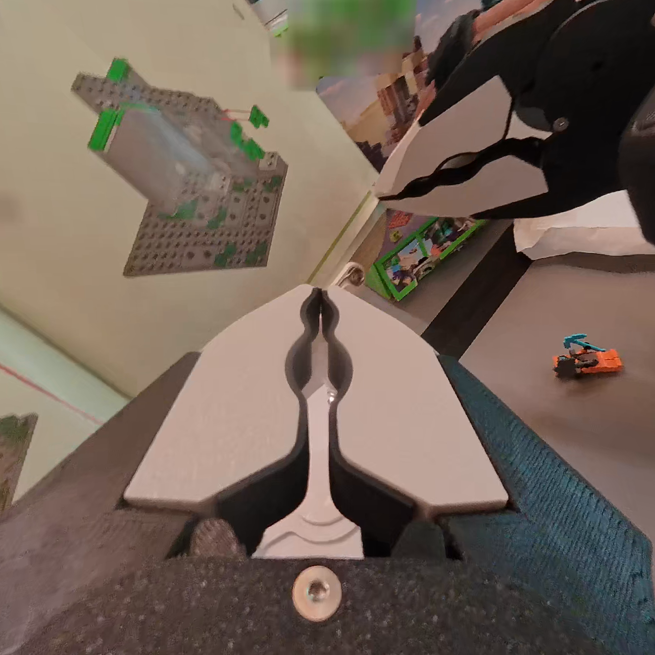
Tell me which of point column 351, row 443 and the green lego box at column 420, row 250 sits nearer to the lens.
Point column 351, row 443.
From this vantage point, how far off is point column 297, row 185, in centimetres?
22 centimetres.
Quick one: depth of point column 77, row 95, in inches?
7 inches.
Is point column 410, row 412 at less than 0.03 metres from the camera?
No.
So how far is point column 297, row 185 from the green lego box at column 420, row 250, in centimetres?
23 centimetres.
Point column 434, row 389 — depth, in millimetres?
87 millimetres.
